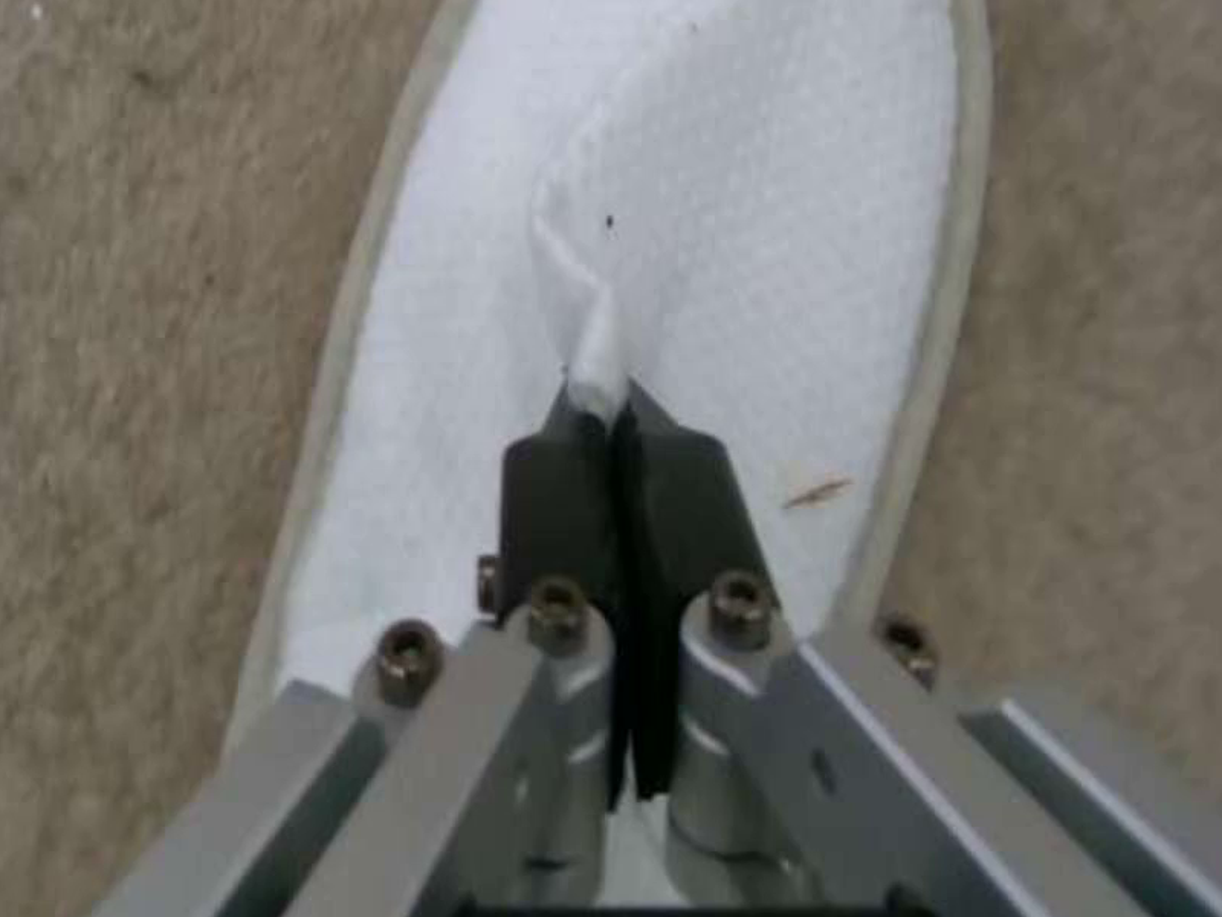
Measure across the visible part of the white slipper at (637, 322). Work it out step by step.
Real size ~ 12.0 cm
Edges: (352, 250), (938, 399)
Size in the image = sqrt((938 - 352)**2 + (399 - 250)**2) = 605 px
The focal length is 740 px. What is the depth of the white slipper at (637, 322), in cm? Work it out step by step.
Distance from the camera = focal length * real size / size in the image = 740 * 12.0 / 605 = 14.7 cm
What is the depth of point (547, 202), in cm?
14.6
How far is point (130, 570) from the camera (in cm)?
15.2
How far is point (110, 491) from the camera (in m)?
0.155
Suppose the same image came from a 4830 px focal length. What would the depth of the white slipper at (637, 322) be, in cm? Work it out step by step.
Distance from the camera = focal length * real size / size in the image = 4830 * 12.0 / 605 = 95.8 cm
